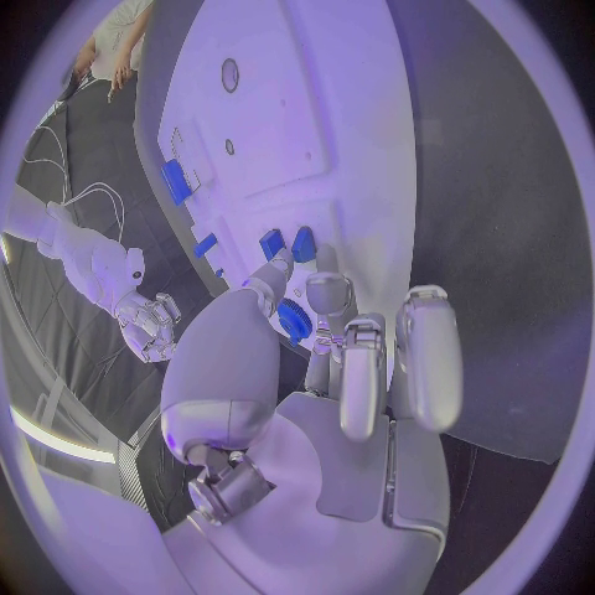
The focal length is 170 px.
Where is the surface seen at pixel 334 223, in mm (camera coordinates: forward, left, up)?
(113, -23, 42)

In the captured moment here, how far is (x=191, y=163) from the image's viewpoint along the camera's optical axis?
0.492ft

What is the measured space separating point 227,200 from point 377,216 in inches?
6.75

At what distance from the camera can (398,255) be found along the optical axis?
99mm

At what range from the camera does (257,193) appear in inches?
5.67

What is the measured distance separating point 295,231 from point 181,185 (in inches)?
9.10

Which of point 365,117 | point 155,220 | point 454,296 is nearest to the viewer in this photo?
point 365,117

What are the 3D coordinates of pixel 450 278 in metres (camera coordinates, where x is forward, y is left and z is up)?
(0.091, -0.104, 0.012)

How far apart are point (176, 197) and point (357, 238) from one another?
285 mm

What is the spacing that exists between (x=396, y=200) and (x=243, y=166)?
0.127 metres

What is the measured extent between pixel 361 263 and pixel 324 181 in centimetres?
5.4

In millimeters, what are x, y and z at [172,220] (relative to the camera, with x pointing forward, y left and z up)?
(469, 449, 222)

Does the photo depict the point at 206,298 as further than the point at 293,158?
Yes

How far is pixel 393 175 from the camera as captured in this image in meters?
0.074

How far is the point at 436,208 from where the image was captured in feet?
0.248

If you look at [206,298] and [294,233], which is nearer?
[294,233]

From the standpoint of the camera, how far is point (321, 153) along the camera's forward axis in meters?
0.088

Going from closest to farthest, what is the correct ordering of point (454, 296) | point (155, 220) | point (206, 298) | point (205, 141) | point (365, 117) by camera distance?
point (365, 117) < point (454, 296) < point (205, 141) < point (155, 220) < point (206, 298)

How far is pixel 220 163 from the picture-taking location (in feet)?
0.482

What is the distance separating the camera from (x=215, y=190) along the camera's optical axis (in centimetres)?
18.8

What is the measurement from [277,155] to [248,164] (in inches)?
1.43

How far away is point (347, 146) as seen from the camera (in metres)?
0.079
